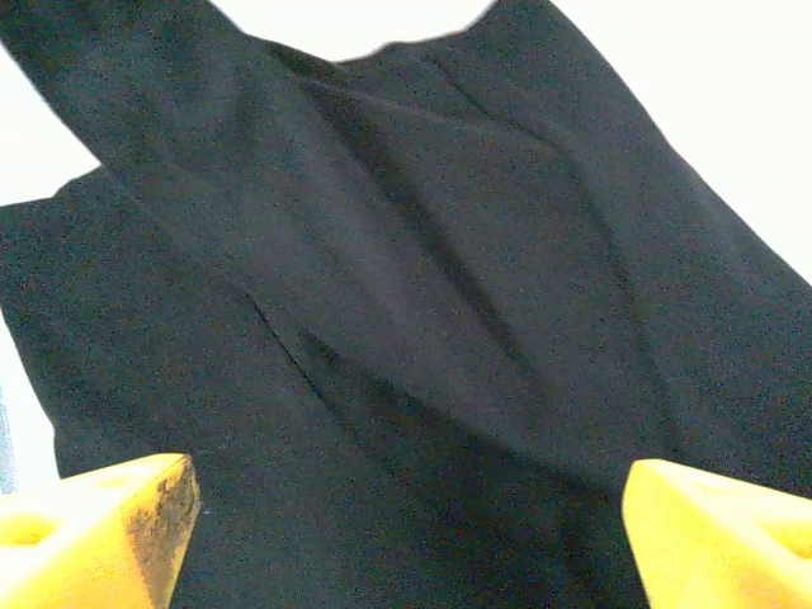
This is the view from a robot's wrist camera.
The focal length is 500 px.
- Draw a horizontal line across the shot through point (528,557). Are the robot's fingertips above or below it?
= above
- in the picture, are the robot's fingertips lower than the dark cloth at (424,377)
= yes
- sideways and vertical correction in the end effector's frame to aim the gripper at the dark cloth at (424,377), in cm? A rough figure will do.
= right by 1, then down by 3
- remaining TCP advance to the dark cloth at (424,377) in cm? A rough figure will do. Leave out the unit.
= 8
